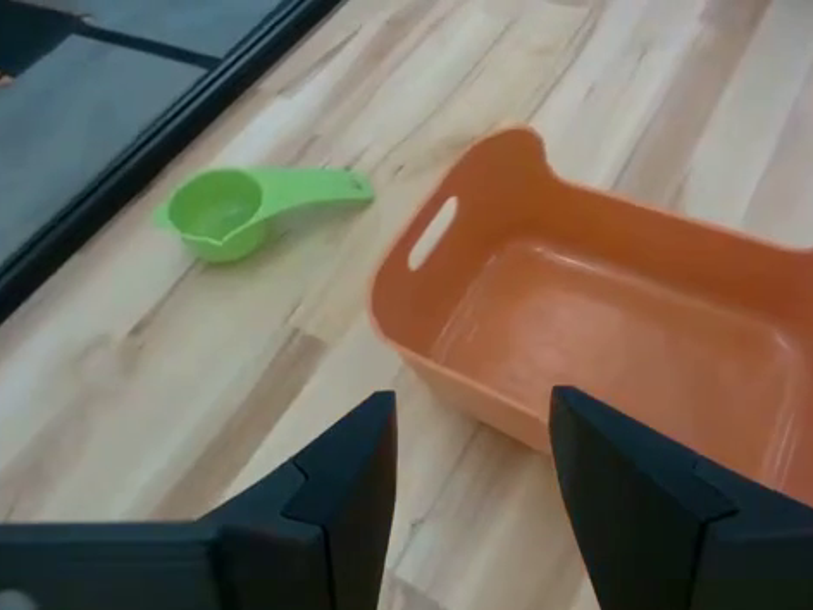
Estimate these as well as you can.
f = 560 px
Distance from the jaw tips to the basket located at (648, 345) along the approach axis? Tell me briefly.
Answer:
18.6 cm more.
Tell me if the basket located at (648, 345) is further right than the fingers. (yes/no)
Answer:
yes
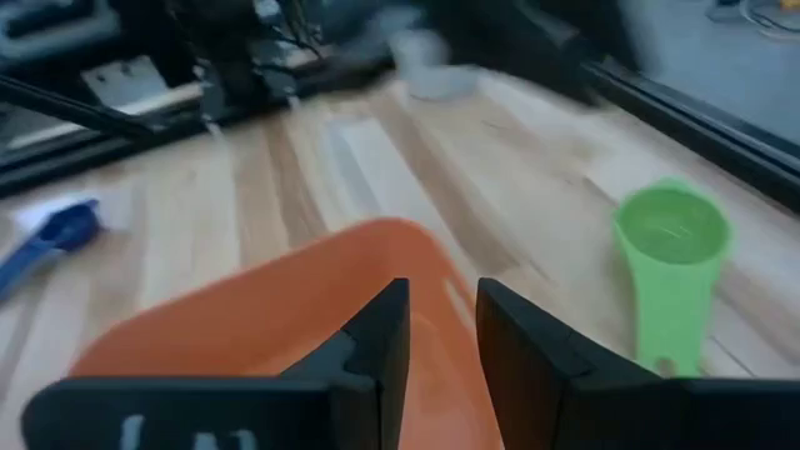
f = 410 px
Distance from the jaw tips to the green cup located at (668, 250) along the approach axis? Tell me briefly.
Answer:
15.5 cm more.
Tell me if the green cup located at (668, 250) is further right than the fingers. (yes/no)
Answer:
yes
